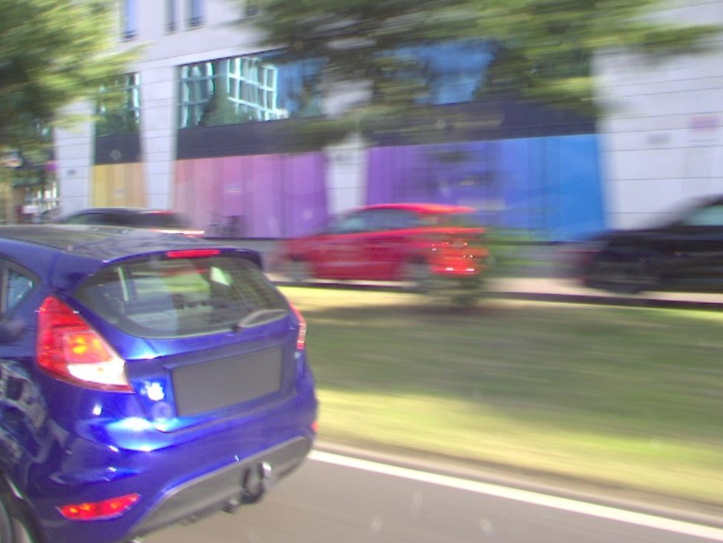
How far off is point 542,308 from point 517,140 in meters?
13.7

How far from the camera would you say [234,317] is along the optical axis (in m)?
3.57

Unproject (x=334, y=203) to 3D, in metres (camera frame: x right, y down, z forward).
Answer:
(-0.95, -2.32, 26.05)

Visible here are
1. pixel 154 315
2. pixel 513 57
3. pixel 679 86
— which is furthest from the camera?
pixel 679 86

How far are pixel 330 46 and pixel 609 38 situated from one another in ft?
10.8

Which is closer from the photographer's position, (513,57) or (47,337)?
(47,337)

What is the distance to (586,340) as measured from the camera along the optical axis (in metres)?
7.69

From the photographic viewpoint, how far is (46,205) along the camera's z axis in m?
35.5

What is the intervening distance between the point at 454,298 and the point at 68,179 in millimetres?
29420

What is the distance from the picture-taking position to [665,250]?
9634mm

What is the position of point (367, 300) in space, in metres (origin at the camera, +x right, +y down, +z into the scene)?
(0.09, 0.39, 10.54)

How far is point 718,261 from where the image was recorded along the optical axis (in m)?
9.36

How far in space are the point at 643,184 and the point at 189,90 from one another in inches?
719

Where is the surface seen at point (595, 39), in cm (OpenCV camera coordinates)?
(265, -252, 811)

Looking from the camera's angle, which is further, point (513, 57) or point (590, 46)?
point (513, 57)

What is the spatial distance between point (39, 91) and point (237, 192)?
15.5 metres

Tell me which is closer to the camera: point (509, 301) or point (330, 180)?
point (509, 301)

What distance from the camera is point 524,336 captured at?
7.96m

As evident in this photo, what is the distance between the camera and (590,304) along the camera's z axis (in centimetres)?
1071

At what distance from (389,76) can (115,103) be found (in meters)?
8.97

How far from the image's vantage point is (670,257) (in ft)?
31.7

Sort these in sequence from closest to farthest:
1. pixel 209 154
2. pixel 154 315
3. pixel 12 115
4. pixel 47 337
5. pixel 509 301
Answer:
pixel 154 315 → pixel 47 337 → pixel 509 301 → pixel 12 115 → pixel 209 154

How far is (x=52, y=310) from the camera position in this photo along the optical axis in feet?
10.4
